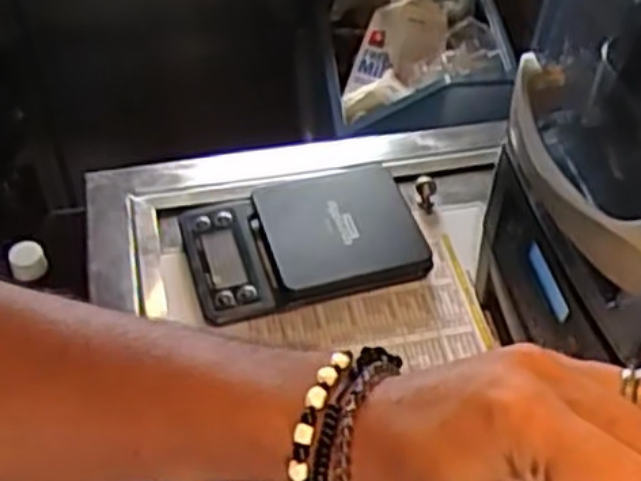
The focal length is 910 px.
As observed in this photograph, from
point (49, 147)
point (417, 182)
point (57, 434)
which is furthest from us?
point (49, 147)

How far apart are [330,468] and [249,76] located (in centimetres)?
148.0

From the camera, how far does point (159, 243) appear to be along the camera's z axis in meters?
0.790

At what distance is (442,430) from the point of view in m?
0.312

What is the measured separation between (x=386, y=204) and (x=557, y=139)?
0.203 meters

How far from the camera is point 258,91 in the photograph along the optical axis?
5.842 ft

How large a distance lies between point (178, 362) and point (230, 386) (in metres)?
0.026

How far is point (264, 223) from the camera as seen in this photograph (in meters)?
0.777

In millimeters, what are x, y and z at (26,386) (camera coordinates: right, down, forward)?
(-115, 57, 362)

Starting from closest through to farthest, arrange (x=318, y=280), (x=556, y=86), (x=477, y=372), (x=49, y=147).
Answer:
1. (x=477, y=372)
2. (x=556, y=86)
3. (x=318, y=280)
4. (x=49, y=147)

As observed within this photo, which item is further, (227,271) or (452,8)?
(452,8)

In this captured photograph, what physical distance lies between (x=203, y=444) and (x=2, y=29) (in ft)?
3.732

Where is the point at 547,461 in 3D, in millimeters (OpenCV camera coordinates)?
(73, 71, 292)

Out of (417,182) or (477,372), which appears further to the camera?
(417,182)

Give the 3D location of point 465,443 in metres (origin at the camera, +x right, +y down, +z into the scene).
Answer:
(0.049, 0.068, 0.306)

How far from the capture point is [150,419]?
35.5 cm

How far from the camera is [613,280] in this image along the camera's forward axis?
0.493 metres

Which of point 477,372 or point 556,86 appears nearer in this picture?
point 477,372

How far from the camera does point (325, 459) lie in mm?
338

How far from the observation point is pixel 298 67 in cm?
168.3

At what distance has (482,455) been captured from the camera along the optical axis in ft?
0.993

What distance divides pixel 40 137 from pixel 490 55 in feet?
2.583

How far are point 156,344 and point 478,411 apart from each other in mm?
141
